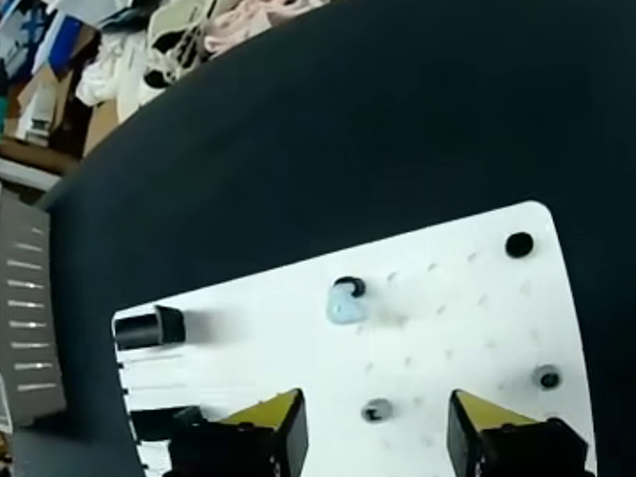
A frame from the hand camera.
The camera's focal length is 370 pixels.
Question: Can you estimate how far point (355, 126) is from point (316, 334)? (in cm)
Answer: 11.4 centimeters

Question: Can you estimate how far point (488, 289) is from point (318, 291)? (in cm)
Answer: 8.3 centimeters

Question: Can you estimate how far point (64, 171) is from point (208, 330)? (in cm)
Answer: 144.3 centimeters

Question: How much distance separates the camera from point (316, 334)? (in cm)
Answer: 18.4 centimeters

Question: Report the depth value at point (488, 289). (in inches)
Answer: 6.0 inches

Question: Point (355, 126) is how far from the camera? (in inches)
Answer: 8.0 inches

